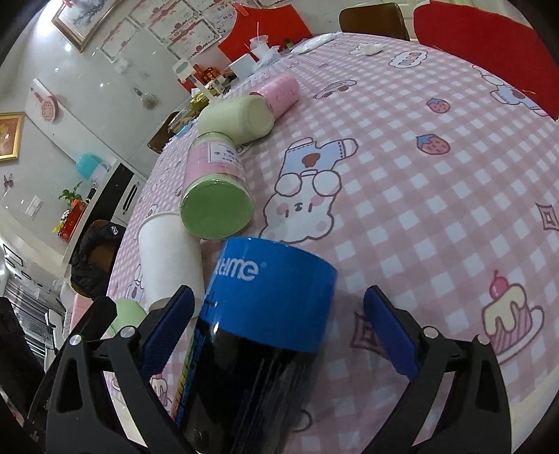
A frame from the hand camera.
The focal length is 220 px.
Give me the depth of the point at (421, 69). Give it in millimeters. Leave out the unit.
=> 187
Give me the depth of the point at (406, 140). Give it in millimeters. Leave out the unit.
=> 153
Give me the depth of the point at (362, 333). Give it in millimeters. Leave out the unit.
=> 105
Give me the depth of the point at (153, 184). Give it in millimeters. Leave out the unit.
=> 550
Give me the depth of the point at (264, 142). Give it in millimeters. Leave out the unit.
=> 280
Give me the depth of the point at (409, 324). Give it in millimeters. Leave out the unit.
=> 71
